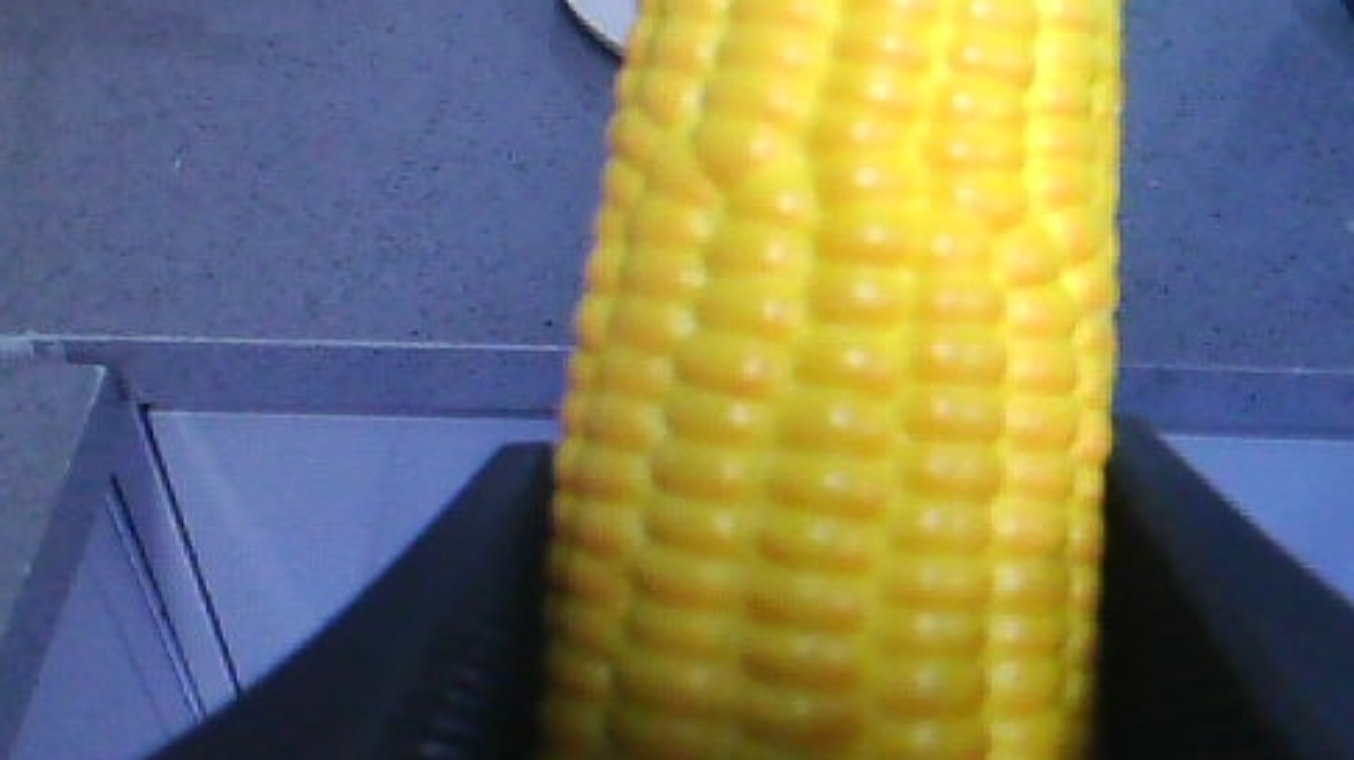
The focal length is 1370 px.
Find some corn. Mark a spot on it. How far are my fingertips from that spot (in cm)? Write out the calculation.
Where the fingertips would meet: at (819, 522), depth ≈ 12.0 cm
Corn: at (826, 547), depth ≈ 9.0 cm
Ahead = object depth − fingertip depth = 9.0 − 12.0 = -3.0 cm
Right of the fingertips ≈ 0.0 cm
Down from the fingertips ≈ -0.6 cm
Straight-line distance = √(ahead² + right² + down²) = √((-3.0)² + 0.0² + (-0.6)²) = 3.1 cm
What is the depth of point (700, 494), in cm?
9.3
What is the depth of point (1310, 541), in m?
0.69
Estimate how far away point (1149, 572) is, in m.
0.09
